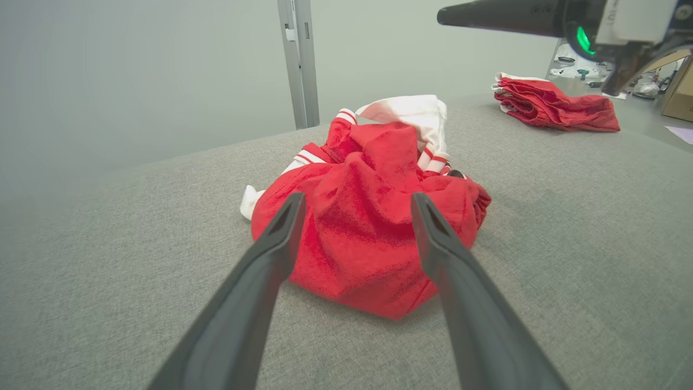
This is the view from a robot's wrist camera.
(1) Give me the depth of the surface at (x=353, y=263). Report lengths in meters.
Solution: 0.159
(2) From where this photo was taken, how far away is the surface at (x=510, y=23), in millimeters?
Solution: 147
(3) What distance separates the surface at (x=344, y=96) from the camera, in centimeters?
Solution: 76.1
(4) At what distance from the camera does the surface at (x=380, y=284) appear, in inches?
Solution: 6.1
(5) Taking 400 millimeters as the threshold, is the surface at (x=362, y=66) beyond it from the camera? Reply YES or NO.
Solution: YES
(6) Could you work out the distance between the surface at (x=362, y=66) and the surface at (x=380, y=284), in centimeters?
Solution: 70.5
